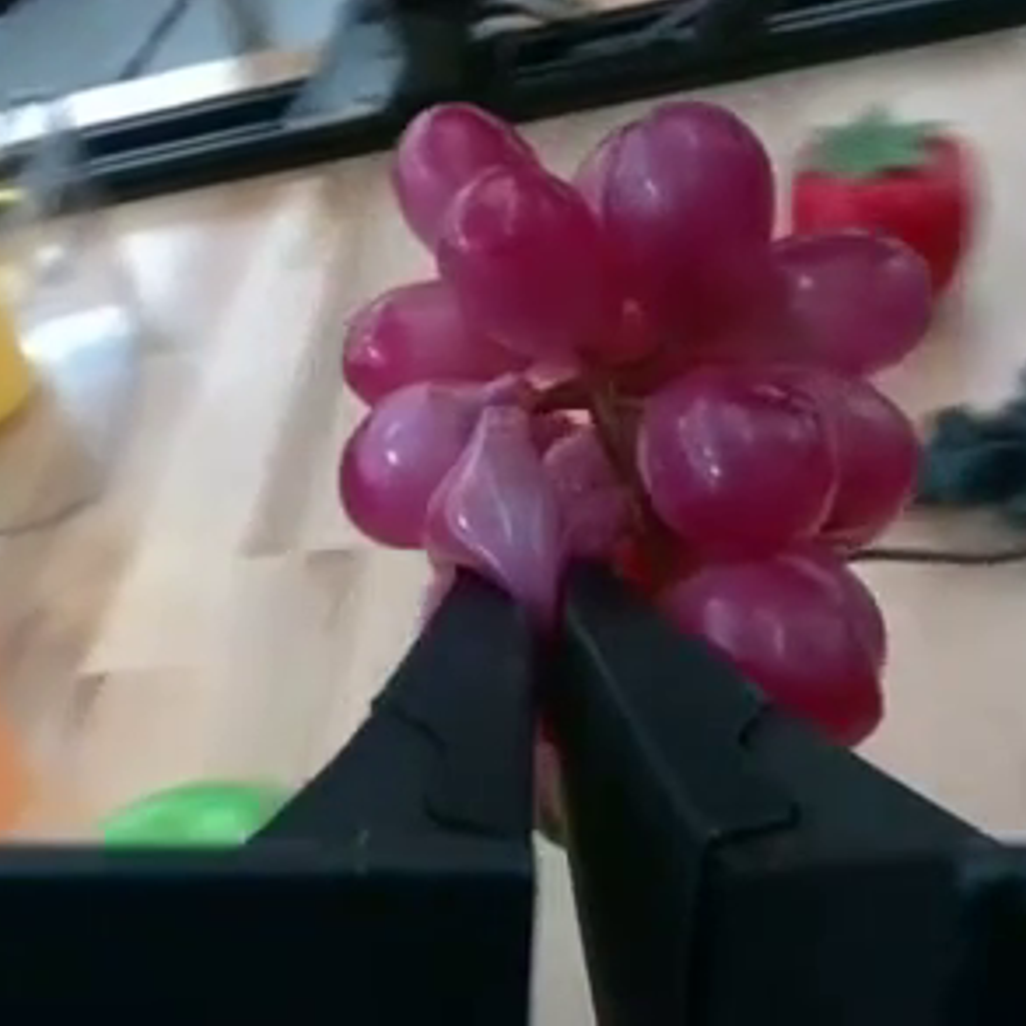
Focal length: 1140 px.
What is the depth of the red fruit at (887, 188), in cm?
35.2
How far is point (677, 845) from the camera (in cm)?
6.5
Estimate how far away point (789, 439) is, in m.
0.11
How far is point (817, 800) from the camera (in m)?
0.06
